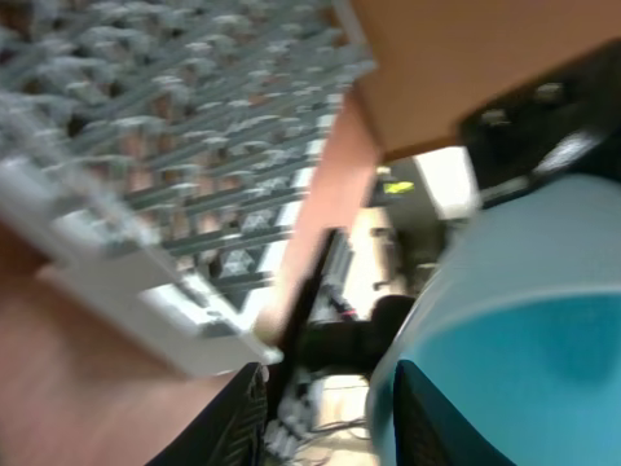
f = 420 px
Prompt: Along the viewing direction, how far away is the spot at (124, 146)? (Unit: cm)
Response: 35.9 cm

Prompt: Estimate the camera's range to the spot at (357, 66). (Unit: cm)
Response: 62.9 cm

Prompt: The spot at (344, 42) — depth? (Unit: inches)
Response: 24.3 in

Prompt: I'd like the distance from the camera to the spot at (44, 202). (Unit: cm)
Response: 24.3 cm

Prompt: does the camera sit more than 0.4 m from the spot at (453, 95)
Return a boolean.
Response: true

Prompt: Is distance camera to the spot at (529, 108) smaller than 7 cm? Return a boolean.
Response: false

